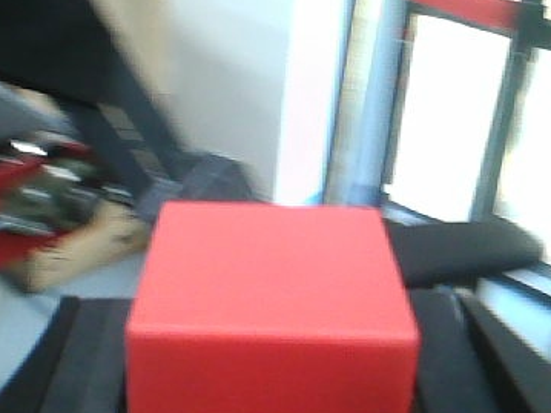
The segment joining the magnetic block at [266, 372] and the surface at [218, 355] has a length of 0.2 inches.
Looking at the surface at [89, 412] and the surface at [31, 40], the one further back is the surface at [31, 40].
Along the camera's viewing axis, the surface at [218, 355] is 3.1 inches out.
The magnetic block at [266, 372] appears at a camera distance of 3.2 inches.
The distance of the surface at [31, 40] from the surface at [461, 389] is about 27.2 inches.
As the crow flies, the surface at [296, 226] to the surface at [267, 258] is 0.4 inches.
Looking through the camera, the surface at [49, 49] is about 28.4 inches away.
